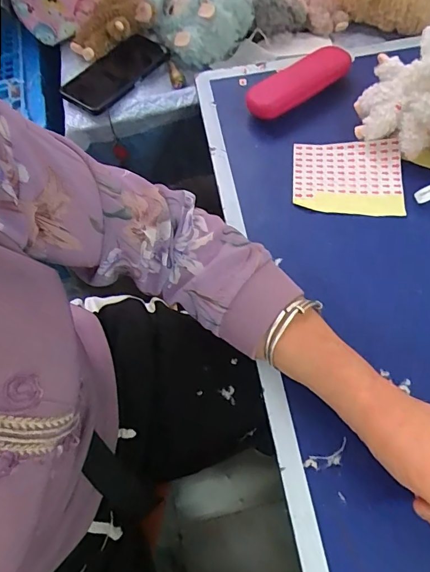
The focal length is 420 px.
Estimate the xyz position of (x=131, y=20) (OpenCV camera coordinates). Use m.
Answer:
(-0.118, -0.378, 0.592)

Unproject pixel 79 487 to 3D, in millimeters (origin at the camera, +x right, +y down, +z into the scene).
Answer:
(-128, 191, 410)

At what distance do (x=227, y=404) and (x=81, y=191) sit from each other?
269 millimetres

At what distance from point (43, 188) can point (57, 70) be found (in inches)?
18.72

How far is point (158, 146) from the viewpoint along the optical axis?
0.631 metres

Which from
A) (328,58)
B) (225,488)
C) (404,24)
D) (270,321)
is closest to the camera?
(270,321)

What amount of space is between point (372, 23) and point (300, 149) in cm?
26.5

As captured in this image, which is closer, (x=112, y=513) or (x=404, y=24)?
(x=112, y=513)

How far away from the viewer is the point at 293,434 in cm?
36.0

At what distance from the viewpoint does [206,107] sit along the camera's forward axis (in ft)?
1.765

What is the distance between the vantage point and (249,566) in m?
0.784

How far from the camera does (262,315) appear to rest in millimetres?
350

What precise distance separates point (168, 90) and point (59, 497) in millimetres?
503

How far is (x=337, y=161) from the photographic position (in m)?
0.484

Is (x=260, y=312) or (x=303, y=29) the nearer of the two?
(x=260, y=312)

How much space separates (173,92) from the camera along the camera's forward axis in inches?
22.81

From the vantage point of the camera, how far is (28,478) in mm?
294

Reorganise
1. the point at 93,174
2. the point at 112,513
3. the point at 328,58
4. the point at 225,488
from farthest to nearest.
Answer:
the point at 225,488 > the point at 328,58 > the point at 112,513 > the point at 93,174

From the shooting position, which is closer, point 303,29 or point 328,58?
point 328,58

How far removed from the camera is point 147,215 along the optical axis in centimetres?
35.0

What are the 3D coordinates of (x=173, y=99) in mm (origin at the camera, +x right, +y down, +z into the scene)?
(-57, -258, 577)

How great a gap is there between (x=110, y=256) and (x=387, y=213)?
301mm

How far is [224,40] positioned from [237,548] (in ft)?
2.825
